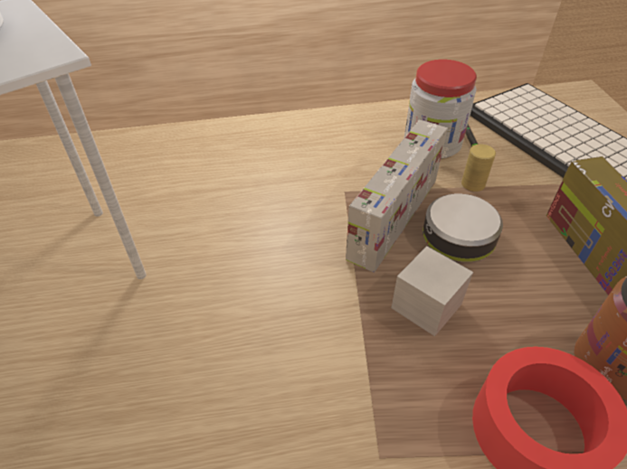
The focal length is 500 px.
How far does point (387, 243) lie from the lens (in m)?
0.561

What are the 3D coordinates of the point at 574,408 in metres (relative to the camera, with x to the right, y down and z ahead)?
(0.228, 0.152, 0.439)

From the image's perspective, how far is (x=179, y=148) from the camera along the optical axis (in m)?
0.727

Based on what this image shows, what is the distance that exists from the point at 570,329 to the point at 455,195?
0.190 metres

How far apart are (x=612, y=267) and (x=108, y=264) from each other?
21.62 inches

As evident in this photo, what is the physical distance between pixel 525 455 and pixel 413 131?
37.0cm

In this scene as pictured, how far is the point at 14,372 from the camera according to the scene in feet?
1.553

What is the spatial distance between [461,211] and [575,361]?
0.208 meters

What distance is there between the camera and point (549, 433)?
43.3cm

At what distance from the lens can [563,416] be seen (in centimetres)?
44.4

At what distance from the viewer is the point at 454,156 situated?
708mm

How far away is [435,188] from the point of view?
2.164 feet

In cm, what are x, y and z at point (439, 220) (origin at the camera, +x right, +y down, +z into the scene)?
(14.1, -1.5, 56.7)

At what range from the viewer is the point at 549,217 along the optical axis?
2.016 ft

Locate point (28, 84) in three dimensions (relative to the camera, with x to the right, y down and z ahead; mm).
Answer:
(-207, -109, 357)

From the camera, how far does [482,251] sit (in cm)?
55.6

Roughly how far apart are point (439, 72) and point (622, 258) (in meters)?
0.310
